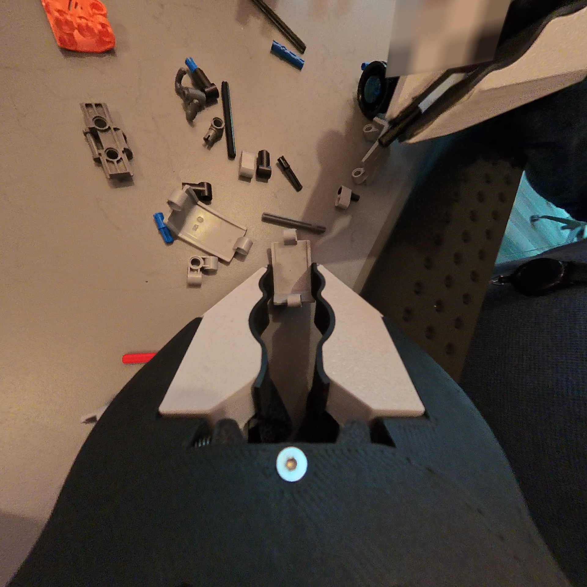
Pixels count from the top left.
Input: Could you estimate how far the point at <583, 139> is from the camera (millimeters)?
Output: Roughly 214 millimeters from the viewpoint.
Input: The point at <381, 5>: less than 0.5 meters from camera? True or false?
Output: true
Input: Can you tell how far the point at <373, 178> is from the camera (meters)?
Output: About 0.190 meters from the camera.
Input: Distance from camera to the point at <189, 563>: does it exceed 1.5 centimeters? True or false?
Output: true
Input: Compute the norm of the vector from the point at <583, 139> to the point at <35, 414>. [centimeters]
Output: Best guess: 42.3 centimeters.
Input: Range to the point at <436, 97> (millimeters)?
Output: About 90 millimeters.
